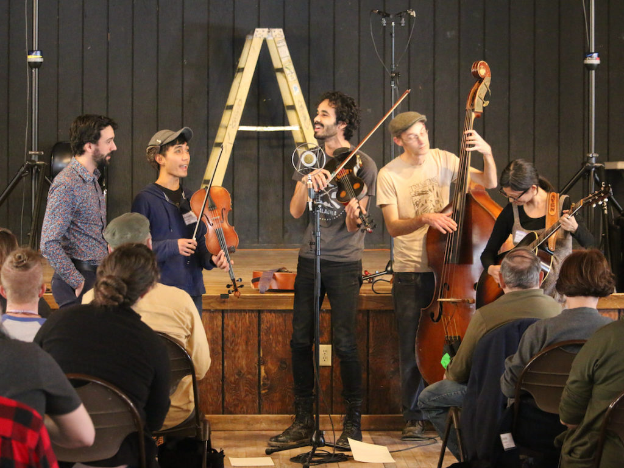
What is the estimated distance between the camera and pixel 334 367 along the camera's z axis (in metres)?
7.12

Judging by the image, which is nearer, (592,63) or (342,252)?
(342,252)

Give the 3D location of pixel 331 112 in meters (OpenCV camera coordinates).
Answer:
(0.08, -0.54, 6.42)

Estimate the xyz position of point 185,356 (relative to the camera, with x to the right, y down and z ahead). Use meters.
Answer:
(-0.39, 0.37, 4.46)

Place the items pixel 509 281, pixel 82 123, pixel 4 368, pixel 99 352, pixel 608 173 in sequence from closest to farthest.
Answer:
pixel 4 368 → pixel 99 352 → pixel 509 281 → pixel 82 123 → pixel 608 173

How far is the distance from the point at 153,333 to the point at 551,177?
8936mm

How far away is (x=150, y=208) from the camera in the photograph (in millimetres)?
6166

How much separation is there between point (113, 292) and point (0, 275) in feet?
2.71

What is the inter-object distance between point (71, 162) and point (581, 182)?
699 centimetres

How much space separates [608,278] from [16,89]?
27.3ft

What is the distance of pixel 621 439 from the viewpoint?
3.59 m

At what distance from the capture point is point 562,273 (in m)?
4.23

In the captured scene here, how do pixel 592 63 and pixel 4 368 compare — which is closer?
pixel 4 368

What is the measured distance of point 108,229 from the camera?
202 inches

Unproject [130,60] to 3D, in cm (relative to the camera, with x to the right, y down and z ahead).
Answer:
(-147, -141, 1178)

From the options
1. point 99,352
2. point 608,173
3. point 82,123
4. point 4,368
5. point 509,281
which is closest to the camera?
point 4,368

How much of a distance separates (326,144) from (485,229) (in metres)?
0.81

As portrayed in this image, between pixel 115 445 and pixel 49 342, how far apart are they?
0.31 m

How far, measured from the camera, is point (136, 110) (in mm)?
11853

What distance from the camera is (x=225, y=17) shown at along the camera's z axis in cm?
1179

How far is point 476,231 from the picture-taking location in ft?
20.4

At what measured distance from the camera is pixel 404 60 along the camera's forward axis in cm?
1203

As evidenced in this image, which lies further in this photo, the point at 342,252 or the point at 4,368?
the point at 342,252
